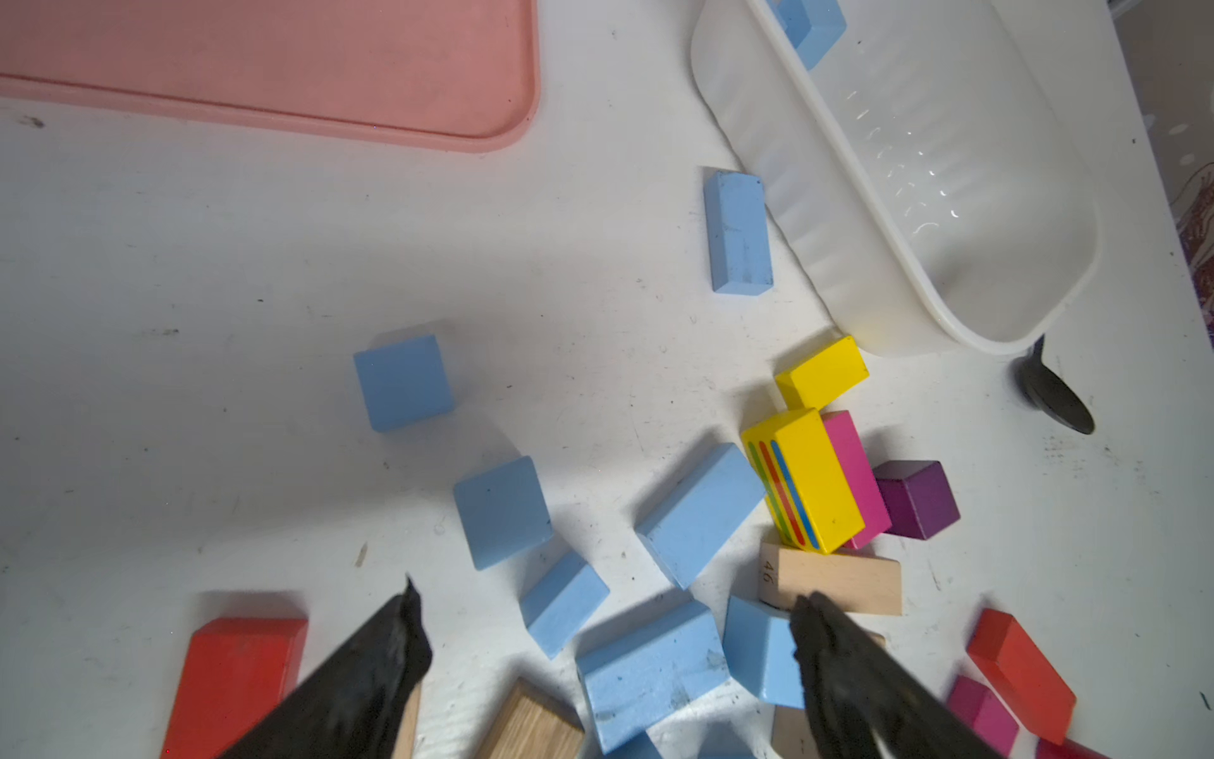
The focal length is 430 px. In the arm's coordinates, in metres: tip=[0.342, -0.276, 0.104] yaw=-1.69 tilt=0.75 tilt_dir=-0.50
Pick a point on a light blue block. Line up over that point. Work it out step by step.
Light blue block: at (718, 494)
Going straight down, the gripper lands at: (533, 544)
Error right in the image: about 0.080 m
Error up in the image: about 0.019 m
Image right, in the arm's axes = (cos(yaw), sin(yaw)) = (cos(-1.69), sin(-1.69)) = (-0.119, -0.993)
Image up, in the arm's axes = (-sin(yaw), cos(yaw)) = (0.993, -0.119)
Move = error right * image right + error up * image up = 0.080 * (-0.119, -0.993) + 0.019 * (0.993, -0.119) = (0.009, -0.082) m
Goal = tip + move = (0.342, -0.276) + (0.009, -0.082) = (0.351, -0.358) m
Distance to move = sqrt(0.009^2 + (-0.082)^2) = 0.082 m
Lined up before the move (within 0.02 m)? 0.082 >= 0.02, so no
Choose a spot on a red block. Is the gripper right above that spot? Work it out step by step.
Red block: at (242, 657)
Going straight down, the gripper lands at: (533, 544)
Error right in the image: about -0.095 m
Error up in the image: about -0.025 m
Image right, in the arm's axes = (cos(yaw), sin(yaw)) = (cos(-1.69), sin(-1.69)) = (-0.119, -0.993)
Image up, in the arm's axes = (-sin(yaw), cos(yaw)) = (0.993, -0.119)
Move = error right * image right + error up * image up = -0.095 * (-0.119, -0.993) + (-0.025) * (0.993, -0.119) = (-0.014, 0.097) m
Goal = tip + move = (0.342, -0.276) + (-0.014, 0.097) = (0.328, -0.179) m
Distance to move = sqrt((-0.014)^2 + 0.097^2) = 0.098 m
Lined up (within 0.02 m)? 0.098 >= 0.02, so no
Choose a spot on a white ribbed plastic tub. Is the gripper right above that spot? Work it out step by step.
White ribbed plastic tub: at (908, 148)
Going straight down, the gripper lands at: (533, 544)
Error right in the image: about 0.255 m
Error up in the image: about 0.234 m
Image right, in the arm's axes = (cos(yaw), sin(yaw)) = (cos(-1.69), sin(-1.69)) = (-0.119, -0.993)
Image up, in the arm's axes = (-sin(yaw), cos(yaw)) = (0.993, -0.119)
Move = error right * image right + error up * image up = 0.255 * (-0.119, -0.993) + 0.234 * (0.993, -0.119) = (0.202, -0.281) m
Goal = tip + move = (0.342, -0.276) + (0.202, -0.281) = (0.544, -0.557) m
Distance to move = sqrt(0.202^2 + (-0.281)^2) = 0.346 m
Lined up (within 0.02 m)? 0.346 >= 0.02, so no
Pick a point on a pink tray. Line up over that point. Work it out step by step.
Pink tray: at (411, 72)
Going straight down, the gripper lands at: (533, 544)
Error right in the image: about -0.064 m
Error up in the image: about 0.201 m
Image right, in the arm's axes = (cos(yaw), sin(yaw)) = (cos(-1.69), sin(-1.69)) = (-0.119, -0.993)
Image up, in the arm's axes = (-sin(yaw), cos(yaw)) = (0.993, -0.119)
Move = error right * image right + error up * image up = -0.064 * (-0.119, -0.993) + 0.201 * (0.993, -0.119) = (0.207, 0.040) m
Goal = tip + move = (0.342, -0.276) + (0.207, 0.040) = (0.549, -0.236) m
Distance to move = sqrt(0.207^2 + 0.040^2) = 0.211 m
Lined up before the move (within 0.02 m)? 0.211 >= 0.02, so no
